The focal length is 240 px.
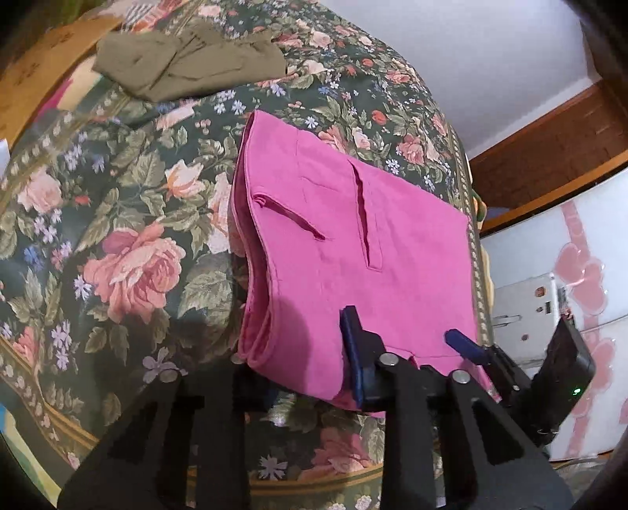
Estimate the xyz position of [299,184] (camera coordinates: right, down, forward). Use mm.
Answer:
(-10, -44, 153)

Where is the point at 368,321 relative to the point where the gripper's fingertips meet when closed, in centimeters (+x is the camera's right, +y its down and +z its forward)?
(3.4, 0.9, 1.6)

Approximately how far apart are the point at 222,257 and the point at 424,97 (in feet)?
1.86

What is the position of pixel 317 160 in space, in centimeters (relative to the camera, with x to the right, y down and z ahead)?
(0.1, -7.0, 17.5)

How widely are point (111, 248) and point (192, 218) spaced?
0.177 feet

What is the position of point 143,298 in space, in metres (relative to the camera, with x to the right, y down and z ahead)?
(-0.086, 0.023, 0.098)

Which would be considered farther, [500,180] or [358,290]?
[500,180]

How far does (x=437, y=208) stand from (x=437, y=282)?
10.1 cm

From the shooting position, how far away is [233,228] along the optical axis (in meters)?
0.13

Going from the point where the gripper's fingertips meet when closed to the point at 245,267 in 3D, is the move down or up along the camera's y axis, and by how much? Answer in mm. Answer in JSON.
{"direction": "up", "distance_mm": 27}

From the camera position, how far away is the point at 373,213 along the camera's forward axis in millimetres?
192

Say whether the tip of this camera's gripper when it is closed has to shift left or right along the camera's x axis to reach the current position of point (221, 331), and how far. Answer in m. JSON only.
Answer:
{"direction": "left", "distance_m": 0.045}

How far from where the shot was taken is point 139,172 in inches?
4.85

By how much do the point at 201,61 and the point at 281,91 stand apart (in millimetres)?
186

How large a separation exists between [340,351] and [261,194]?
8.6cm

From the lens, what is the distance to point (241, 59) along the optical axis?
0.26 m

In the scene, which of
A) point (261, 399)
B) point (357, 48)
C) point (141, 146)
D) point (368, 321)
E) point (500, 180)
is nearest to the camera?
point (261, 399)

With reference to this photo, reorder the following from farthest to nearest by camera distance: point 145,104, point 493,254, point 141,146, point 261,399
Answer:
point 493,254
point 145,104
point 141,146
point 261,399

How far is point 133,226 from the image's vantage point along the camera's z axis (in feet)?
0.36

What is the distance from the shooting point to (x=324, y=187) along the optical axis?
0.557 feet

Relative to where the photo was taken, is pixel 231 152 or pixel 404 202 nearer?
pixel 231 152

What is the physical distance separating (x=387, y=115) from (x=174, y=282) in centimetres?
35.5

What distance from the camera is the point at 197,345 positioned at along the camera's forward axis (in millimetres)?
98

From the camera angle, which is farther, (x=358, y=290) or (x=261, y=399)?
(x=358, y=290)

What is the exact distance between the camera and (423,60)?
106.5 centimetres

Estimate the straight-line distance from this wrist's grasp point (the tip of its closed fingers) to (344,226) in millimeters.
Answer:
67

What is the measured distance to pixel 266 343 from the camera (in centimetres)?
8.7
